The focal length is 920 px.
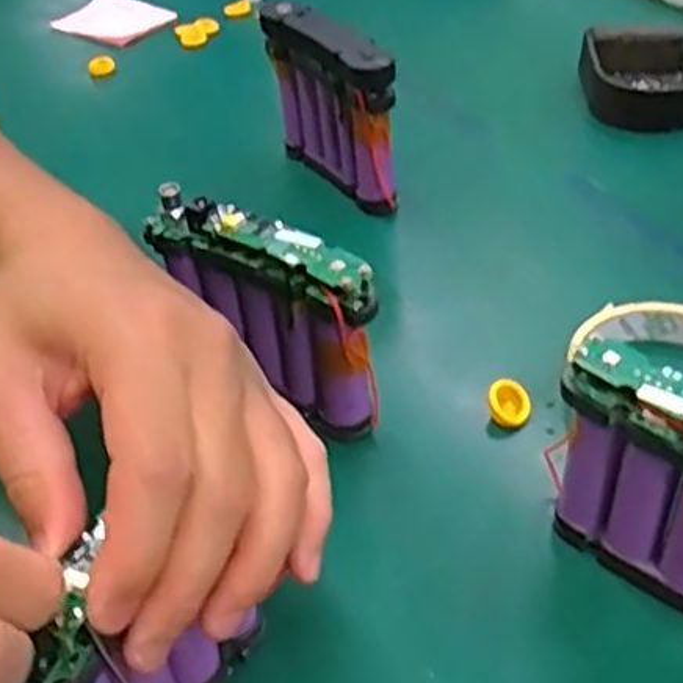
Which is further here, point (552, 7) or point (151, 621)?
point (552, 7)

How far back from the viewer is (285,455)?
28.4 centimetres

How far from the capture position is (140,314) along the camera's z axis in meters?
0.27

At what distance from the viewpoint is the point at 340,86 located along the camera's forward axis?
0.52 metres

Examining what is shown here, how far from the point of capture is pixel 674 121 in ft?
2.01

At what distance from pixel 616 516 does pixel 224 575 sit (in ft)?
0.52

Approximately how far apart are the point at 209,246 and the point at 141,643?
0.19m

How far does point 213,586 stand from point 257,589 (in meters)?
0.01

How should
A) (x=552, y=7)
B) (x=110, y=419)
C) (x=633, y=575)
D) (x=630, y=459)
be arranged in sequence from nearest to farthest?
(x=110, y=419)
(x=630, y=459)
(x=633, y=575)
(x=552, y=7)

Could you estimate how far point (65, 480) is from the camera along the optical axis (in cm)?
27.4

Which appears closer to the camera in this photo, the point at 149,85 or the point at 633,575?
the point at 633,575

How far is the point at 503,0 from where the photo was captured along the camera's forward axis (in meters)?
0.89

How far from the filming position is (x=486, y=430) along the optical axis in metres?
0.43

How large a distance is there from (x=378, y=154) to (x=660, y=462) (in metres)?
0.27

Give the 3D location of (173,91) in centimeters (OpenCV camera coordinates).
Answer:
(-13.5, -20.1, 74.0)

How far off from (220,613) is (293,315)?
0.15 m

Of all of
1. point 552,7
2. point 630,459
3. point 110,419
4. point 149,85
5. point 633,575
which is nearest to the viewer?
point 110,419

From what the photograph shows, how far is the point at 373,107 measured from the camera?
509 mm

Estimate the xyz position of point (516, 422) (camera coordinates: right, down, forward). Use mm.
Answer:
(80, 37, 423)

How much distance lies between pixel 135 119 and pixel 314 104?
211 millimetres

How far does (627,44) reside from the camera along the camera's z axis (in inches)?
25.84

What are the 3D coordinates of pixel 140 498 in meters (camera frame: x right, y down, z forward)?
(-0.053, 0.042, 0.244)

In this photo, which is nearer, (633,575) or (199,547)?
(199,547)
